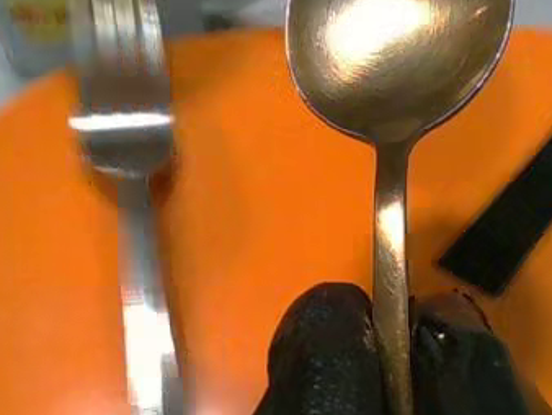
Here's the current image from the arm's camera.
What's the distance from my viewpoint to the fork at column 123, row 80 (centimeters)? 18.6 centimeters
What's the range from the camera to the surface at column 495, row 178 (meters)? 0.181 meters
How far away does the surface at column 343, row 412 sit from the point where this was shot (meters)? 0.066 meters
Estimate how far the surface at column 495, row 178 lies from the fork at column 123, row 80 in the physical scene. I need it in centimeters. 10.5 centimeters
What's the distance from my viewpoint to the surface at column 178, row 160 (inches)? 7.3 inches
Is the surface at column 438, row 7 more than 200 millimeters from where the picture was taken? No
